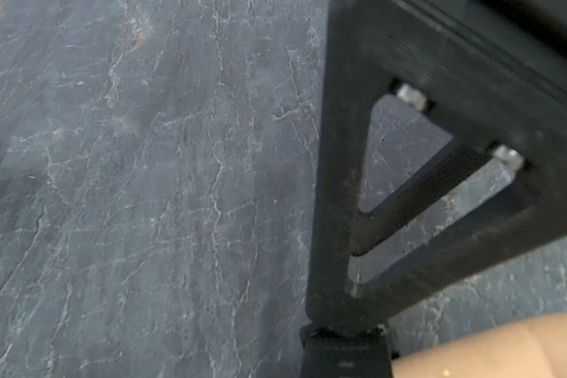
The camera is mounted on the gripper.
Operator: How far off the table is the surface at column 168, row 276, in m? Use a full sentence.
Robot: Measured up from the table, the surface at column 168, row 276 is at 0.000 m.
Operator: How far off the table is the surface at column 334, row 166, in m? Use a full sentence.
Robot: Measured up from the table, the surface at column 334, row 166 is at 0.103 m.
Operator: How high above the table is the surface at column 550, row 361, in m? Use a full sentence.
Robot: Relative to the table, the height of the surface at column 550, row 361 is 0.045 m.
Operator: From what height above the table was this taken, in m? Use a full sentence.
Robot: The camera is 0.166 m above the table.
